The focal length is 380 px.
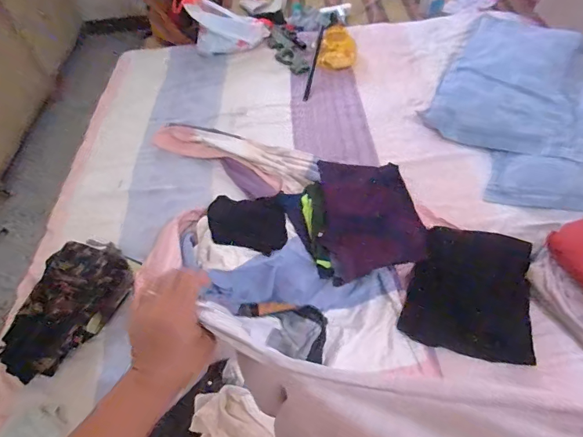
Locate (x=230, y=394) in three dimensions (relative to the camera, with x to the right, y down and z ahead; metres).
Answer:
(-0.124, 0.355, 0.773)

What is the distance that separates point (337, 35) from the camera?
1494 millimetres

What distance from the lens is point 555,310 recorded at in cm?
86.2

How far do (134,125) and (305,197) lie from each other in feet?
2.43

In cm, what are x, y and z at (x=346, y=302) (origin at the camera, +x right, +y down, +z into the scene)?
(12.9, 19.9, 91.0)

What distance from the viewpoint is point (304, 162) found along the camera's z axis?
3.830 feet

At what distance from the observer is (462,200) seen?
3.552 ft

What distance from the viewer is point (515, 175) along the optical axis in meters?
1.07

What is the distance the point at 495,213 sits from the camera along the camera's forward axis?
3.382ft

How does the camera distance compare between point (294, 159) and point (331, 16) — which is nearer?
point (294, 159)

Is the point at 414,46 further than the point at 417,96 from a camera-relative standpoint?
Yes

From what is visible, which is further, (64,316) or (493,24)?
(493,24)

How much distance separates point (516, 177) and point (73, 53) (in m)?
2.01

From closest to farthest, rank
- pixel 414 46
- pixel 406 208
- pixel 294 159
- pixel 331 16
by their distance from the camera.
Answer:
pixel 406 208 → pixel 294 159 → pixel 414 46 → pixel 331 16

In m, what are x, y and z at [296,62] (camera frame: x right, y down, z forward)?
(0.018, -0.613, 1.513)

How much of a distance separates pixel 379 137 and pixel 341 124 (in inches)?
5.22

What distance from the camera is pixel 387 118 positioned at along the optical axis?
4.212ft

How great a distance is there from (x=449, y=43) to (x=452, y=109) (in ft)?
1.24

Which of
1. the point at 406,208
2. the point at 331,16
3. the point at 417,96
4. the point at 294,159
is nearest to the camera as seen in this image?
the point at 406,208

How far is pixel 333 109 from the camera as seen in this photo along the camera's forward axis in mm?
1320

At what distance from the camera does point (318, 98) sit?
4.590 feet

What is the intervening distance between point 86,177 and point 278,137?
0.65 m

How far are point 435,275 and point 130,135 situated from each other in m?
1.10
